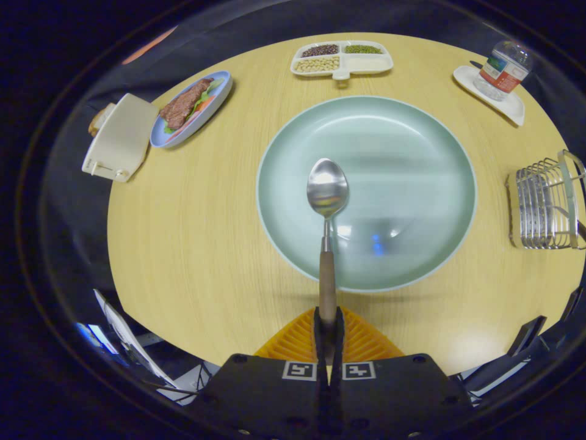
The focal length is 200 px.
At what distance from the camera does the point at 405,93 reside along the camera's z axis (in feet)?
0.567

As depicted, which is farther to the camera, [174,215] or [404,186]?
[174,215]

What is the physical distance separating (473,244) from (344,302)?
14.5 centimetres

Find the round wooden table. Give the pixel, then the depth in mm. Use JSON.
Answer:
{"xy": [184, 244], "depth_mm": 240}

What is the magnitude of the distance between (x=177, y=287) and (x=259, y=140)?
259 mm

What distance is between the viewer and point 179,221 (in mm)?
249

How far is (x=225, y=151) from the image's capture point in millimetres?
237

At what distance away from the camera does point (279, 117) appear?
0.721ft

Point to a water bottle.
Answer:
(503,70)

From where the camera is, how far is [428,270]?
128 mm

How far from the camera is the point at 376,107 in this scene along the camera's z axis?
0.160 meters

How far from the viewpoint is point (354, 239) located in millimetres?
166

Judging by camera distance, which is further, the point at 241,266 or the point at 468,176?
the point at 241,266

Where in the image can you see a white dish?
[511,106]

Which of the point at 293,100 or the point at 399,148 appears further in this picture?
the point at 293,100

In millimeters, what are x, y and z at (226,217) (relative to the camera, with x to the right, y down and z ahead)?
(-78, -3, 220)

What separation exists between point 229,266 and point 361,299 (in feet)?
0.475

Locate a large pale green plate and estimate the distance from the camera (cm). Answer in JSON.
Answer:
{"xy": [422, 153], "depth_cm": 15.2}

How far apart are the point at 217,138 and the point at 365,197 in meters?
0.227

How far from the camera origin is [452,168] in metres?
0.136

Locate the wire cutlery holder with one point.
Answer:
[547,205]

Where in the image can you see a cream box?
[120,137]

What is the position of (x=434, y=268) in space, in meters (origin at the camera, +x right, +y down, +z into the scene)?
(0.113, 0.046, 0.125)
